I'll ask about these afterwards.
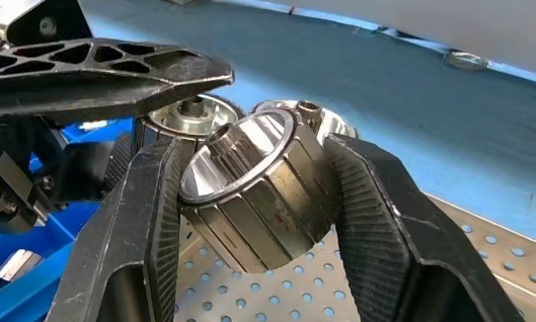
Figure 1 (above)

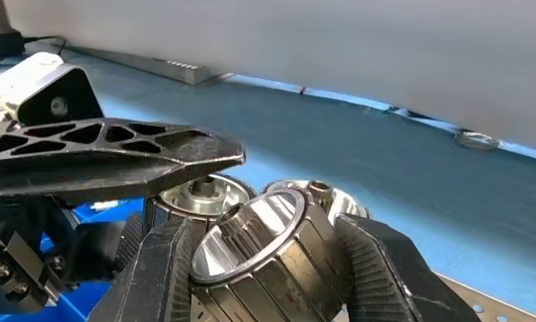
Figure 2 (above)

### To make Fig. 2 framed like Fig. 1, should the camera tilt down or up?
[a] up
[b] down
b

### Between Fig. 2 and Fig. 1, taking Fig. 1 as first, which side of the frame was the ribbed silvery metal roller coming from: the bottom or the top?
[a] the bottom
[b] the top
b

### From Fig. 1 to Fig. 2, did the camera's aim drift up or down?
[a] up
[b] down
a

